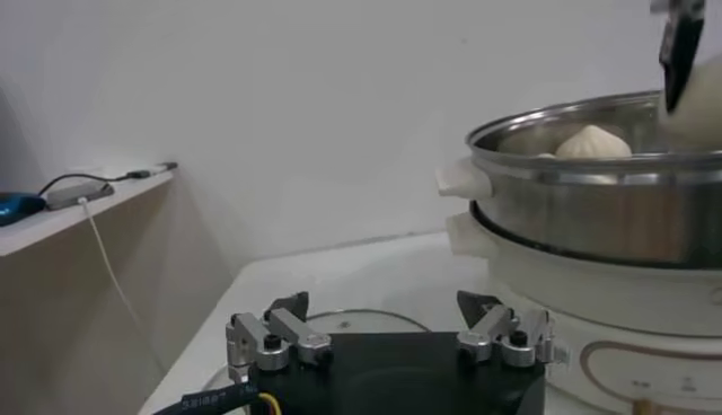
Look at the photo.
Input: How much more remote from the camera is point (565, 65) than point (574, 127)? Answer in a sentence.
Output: Point (565, 65) sits 145 mm further back.
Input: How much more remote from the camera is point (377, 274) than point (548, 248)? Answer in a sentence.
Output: Point (377, 274) sits 317 mm further back.
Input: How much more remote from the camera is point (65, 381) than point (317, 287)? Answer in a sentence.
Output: Point (65, 381) sits 276 mm further back.
